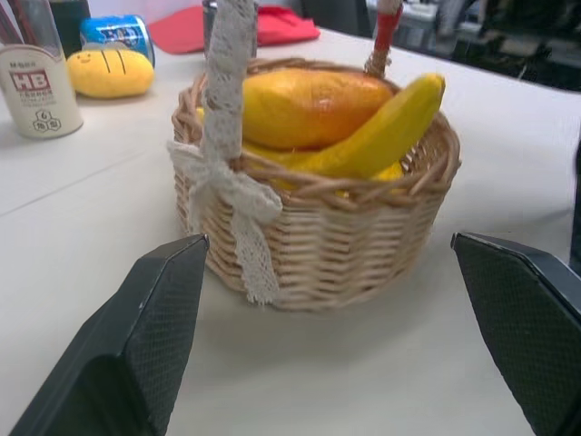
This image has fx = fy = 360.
point (254, 86) camera range: 0.214 m.
farther target (point (130, 34), point (505, 341)): Point (130, 34).
point (391, 244) z-depth: 0.201 m.
further back: point (260, 191) or point (368, 92): Point (368, 92).
point (241, 244) z distance from camera: 0.194 m.
point (241, 244) to point (254, 86) dist: 0.095 m.
point (505, 341) / point (368, 92) distance: 0.181 m.
